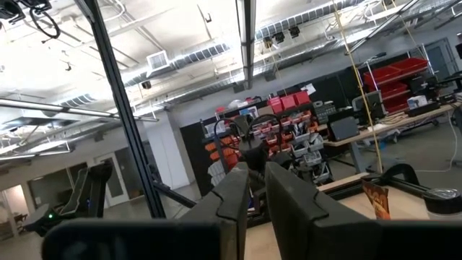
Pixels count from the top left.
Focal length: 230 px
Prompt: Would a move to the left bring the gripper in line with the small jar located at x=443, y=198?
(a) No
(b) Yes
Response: (a)

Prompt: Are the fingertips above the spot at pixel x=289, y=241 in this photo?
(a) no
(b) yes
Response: (b)

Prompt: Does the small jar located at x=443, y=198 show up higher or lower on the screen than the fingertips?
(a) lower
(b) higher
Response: (a)

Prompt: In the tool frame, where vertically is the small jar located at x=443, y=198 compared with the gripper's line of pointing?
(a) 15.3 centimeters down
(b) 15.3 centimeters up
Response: (a)

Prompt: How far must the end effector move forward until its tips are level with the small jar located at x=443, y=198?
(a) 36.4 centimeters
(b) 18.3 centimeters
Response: (b)

